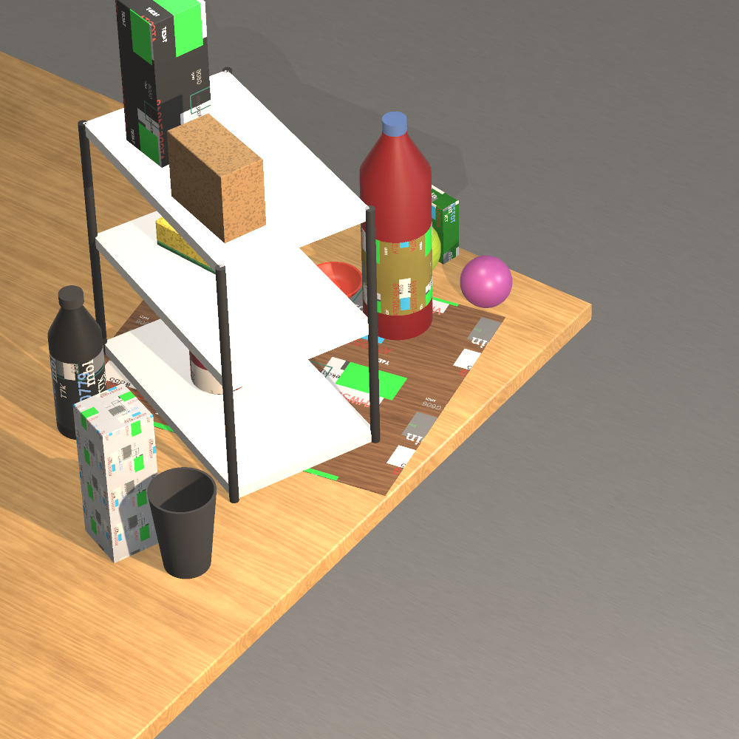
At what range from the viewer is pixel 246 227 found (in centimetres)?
384.6

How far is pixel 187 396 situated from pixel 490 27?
2.032 m

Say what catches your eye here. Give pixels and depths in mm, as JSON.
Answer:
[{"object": "bottle", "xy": [399, 230], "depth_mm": 4144}]

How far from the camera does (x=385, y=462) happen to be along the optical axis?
13.388ft

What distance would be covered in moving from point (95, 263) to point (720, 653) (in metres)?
1.204

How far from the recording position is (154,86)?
152.66 inches

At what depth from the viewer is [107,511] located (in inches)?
153.85

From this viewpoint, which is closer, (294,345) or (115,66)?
(294,345)

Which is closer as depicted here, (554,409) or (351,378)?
(351,378)

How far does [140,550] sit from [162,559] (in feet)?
0.148

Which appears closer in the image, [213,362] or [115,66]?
[213,362]

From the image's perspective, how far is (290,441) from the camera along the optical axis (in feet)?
13.417

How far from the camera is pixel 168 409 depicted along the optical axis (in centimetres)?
413.9

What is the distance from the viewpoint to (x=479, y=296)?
426.3 centimetres

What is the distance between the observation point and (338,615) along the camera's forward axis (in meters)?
4.905

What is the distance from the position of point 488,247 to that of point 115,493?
1764 millimetres

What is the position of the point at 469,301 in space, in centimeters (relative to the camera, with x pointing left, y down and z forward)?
(-12.6, -8.5, 428.5)

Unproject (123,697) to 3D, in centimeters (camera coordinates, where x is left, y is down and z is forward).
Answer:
(27.5, 36.7, 379.0)
